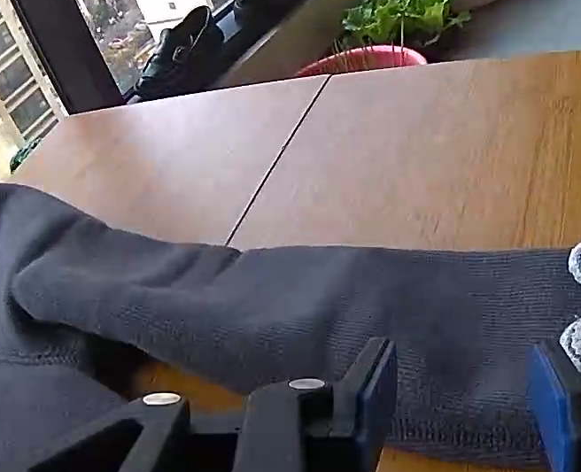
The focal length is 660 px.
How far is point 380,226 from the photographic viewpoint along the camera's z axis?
0.282m

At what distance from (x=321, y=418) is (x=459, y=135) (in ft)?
0.782

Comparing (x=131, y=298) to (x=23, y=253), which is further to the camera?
(x=23, y=253)

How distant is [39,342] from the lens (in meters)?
0.286

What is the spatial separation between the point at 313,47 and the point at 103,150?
3.417 feet

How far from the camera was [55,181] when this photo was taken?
453 mm

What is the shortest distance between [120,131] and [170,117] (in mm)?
46

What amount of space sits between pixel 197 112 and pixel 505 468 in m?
0.325

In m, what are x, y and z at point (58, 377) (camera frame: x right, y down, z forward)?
(-0.102, 0.060, 0.268)

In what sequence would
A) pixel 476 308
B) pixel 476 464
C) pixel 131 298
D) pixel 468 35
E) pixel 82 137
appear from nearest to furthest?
pixel 476 464 < pixel 476 308 < pixel 131 298 < pixel 82 137 < pixel 468 35

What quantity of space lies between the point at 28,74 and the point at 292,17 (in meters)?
0.587

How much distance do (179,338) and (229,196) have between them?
0.435 feet

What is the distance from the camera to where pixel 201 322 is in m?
0.222

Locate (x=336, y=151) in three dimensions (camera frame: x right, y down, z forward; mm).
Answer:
(23, -43, 338)

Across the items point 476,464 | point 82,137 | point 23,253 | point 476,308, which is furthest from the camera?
point 82,137

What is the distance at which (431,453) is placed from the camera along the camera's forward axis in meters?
0.191

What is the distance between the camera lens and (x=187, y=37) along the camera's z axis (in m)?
1.224

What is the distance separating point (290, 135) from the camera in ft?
1.211

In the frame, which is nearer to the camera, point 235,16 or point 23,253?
point 23,253

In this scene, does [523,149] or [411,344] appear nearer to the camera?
[411,344]

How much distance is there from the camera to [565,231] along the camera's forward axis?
0.777 ft

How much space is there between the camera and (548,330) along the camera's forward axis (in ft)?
0.640

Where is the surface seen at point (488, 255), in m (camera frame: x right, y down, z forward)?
(0.068, 0.007, 0.221)
